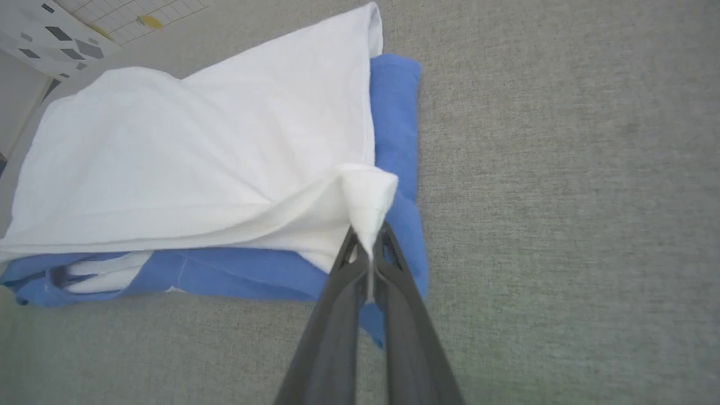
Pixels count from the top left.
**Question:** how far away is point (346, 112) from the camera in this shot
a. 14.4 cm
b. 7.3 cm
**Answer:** a

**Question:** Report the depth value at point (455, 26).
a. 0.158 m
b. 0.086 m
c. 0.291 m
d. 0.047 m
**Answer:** a

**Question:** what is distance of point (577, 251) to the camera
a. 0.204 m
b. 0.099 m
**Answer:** b

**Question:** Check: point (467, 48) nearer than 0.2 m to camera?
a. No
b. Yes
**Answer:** b

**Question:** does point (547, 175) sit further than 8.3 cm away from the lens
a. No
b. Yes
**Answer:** b

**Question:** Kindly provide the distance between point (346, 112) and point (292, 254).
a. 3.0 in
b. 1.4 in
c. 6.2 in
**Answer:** a

